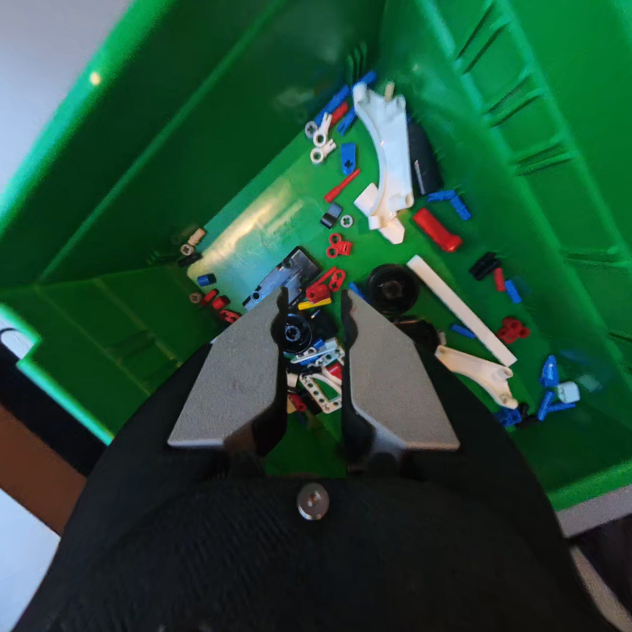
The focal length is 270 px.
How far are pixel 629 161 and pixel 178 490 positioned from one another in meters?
0.147

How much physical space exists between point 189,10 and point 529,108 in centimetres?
11.0

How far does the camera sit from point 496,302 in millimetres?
178

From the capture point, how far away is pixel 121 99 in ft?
0.257

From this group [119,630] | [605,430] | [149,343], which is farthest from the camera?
[605,430]

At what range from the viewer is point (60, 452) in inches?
8.04

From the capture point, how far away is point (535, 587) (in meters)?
0.040

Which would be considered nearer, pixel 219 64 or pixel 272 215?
pixel 219 64

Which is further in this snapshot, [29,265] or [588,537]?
[588,537]

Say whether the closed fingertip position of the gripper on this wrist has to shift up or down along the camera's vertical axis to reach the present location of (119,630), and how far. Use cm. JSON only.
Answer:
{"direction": "down", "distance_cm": 5.9}

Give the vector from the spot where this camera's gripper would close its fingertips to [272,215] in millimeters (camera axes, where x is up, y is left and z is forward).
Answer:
(51, 28, 21)

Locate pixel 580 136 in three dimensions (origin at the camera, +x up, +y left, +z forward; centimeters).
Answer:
(5.7, -8.4, 8.4)

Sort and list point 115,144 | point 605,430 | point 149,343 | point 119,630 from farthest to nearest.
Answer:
point 605,430
point 149,343
point 115,144
point 119,630

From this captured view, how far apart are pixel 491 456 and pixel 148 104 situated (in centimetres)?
13.9

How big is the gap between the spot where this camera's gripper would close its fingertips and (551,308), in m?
0.138

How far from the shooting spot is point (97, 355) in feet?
0.405

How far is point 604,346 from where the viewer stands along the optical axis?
0.137m

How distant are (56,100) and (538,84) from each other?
25.4cm

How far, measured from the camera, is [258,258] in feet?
0.601

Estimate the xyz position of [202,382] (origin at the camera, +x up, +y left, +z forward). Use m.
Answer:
(-0.020, 0.034, 0.079)

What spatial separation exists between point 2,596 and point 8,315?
27.5cm

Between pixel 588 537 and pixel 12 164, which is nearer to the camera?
pixel 12 164

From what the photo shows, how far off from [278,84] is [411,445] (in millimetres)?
145

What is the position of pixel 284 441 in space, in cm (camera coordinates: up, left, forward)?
(-9.0, 2.2, 19.0)

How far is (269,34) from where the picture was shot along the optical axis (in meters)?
0.091

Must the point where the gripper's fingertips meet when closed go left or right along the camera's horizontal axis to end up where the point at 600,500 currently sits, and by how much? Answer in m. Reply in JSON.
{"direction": "right", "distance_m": 0.238}

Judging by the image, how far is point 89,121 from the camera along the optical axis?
7.8 cm
